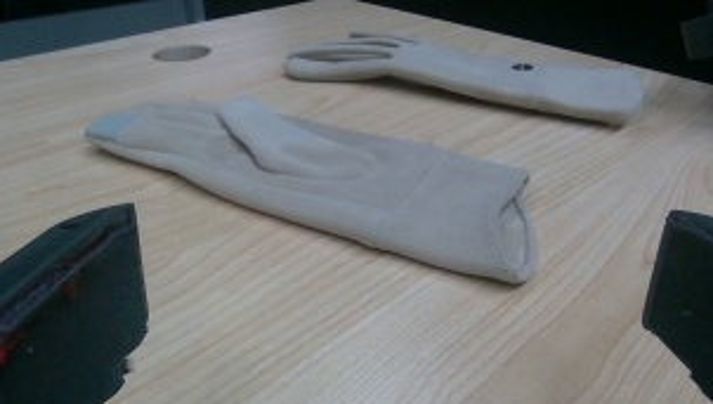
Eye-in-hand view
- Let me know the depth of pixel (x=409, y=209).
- 23.8cm
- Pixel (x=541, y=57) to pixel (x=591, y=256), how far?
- 27.0cm
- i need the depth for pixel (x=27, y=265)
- 6.7cm
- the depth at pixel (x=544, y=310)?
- 18.4cm
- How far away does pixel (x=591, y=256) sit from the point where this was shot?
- 21.0cm
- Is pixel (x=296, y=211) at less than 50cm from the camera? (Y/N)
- Y
